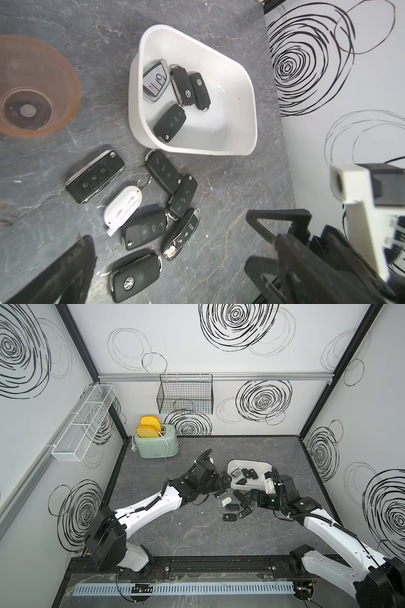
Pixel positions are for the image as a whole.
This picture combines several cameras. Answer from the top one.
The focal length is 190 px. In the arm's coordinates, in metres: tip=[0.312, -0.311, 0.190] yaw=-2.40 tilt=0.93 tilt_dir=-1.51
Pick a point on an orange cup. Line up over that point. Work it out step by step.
Orange cup: pixel (16, 85)
Spot straight below the gripper: (88, 204)
Offset right in the picture ~ -0.082 m
Offset up in the picture ~ 0.118 m
Picture right, in the arm's axes = (cos(yaw), sin(yaw)) = (cos(-2.40), sin(-2.40)) = (-0.737, -0.675)
Picture up, in the arm's axes = (-sin(yaw), cos(yaw)) = (0.675, -0.737)
Move = offset right * picture right + offset up * picture up = -0.082 * (-0.737, -0.675) + 0.118 * (0.675, -0.737) = (0.140, -0.032) m
Target = tip + move = (0.312, -0.311) + (0.140, -0.032) = (0.452, -0.343) m
Length of the move = sqrt(0.140**2 + (-0.032)**2) = 0.144 m
Already lined up (within 0.02 m)? 0.144 >= 0.02, so no
